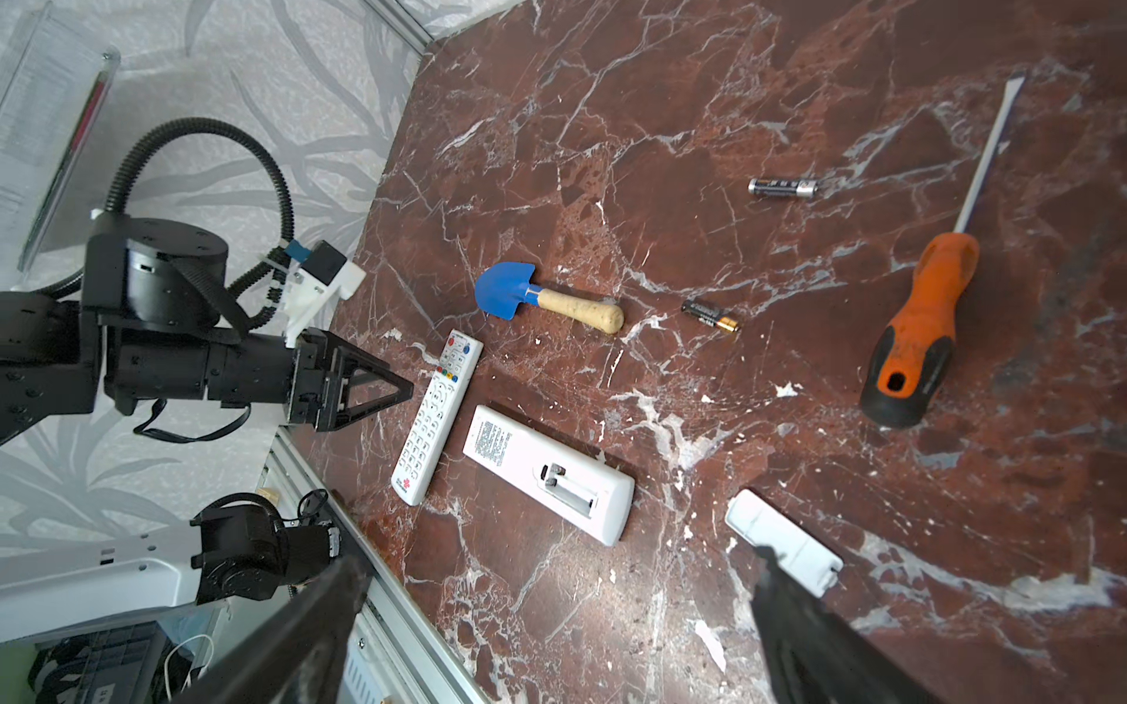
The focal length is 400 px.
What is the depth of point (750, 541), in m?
0.249
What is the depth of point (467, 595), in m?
0.382
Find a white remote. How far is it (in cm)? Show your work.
Location: (420, 453)
Endpoints: (402, 499), (467, 336)
Size in pixels = sqrt((467 - 402)**2 + (499 - 336)**2) = 175 px
Actual size ~ 18.2 cm
Distance from the camera = focal length * actual size / size in pixels = 400 * 18.2 / 175 = 41.6 cm
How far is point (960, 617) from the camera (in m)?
0.192
